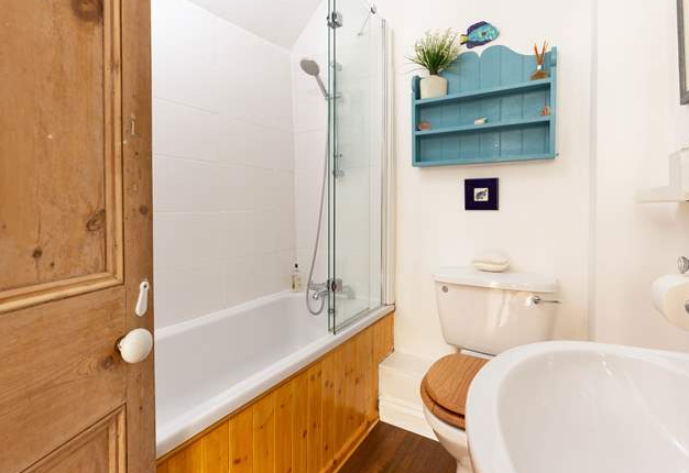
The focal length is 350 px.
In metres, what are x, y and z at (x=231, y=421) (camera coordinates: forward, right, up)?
(1.00, -0.33, -0.54)

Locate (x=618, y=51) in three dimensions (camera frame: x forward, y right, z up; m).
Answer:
(1.31, 1.01, 0.69)

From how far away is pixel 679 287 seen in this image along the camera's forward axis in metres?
0.65

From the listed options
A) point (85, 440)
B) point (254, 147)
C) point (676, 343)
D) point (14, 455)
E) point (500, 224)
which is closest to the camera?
point (14, 455)

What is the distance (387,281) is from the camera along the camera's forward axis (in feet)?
6.28

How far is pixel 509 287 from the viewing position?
4.67 feet

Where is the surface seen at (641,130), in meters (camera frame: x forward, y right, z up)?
(1.26, 1.07, 0.38)

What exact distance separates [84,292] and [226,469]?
2.39ft

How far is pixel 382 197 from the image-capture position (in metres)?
1.89

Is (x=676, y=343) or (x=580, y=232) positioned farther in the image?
(x=580, y=232)

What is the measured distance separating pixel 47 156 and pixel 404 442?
1754 millimetres

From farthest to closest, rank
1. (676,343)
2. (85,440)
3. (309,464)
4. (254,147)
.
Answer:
(254,147), (309,464), (676,343), (85,440)

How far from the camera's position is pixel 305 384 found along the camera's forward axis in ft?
4.28

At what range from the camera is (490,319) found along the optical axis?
147 cm

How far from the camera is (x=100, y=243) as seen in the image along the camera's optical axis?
0.58 meters

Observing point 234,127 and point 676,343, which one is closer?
point 676,343

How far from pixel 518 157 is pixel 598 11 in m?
0.59

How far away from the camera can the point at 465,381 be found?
1234 millimetres

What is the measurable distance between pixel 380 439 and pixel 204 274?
3.93ft

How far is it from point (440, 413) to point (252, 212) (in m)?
1.43

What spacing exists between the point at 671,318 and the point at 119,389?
1041 millimetres

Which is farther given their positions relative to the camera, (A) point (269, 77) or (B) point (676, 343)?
(A) point (269, 77)

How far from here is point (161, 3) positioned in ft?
5.21
